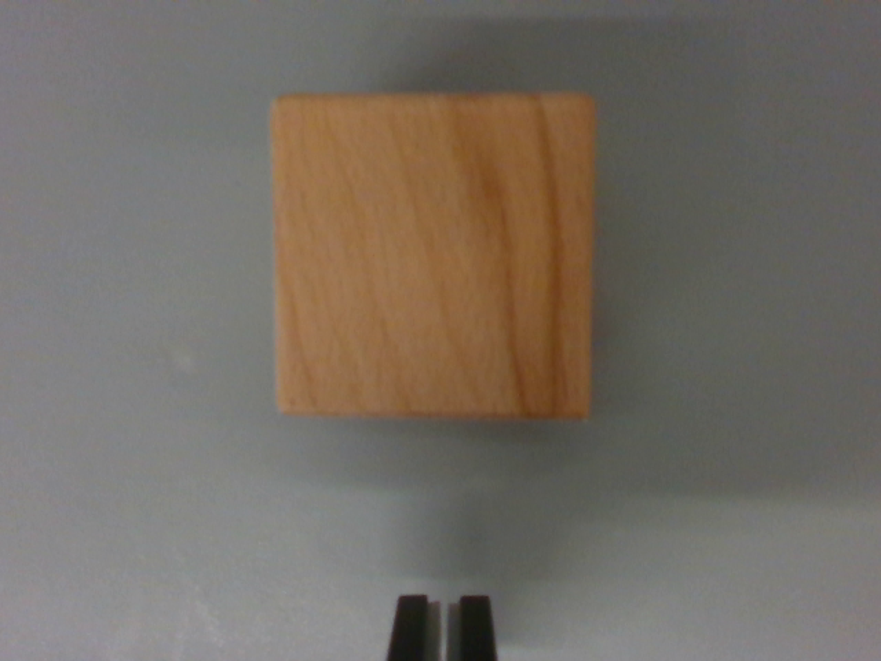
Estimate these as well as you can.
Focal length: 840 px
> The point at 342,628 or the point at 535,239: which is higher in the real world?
The point at 535,239.
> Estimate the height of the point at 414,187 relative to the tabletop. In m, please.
0.043 m.
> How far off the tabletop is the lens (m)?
0.158 m.
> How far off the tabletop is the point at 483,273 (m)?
0.043 m.
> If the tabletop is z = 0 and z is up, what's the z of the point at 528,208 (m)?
0.043 m.
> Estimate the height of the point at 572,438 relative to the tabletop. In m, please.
0.000 m.
